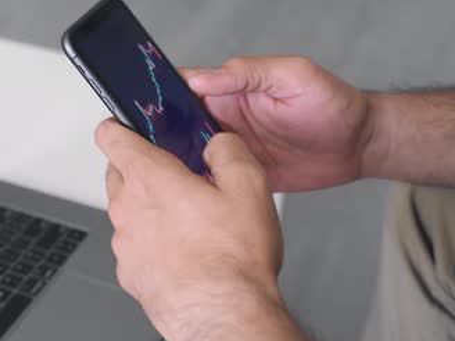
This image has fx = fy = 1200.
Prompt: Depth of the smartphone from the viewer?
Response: It's about 814 mm away.

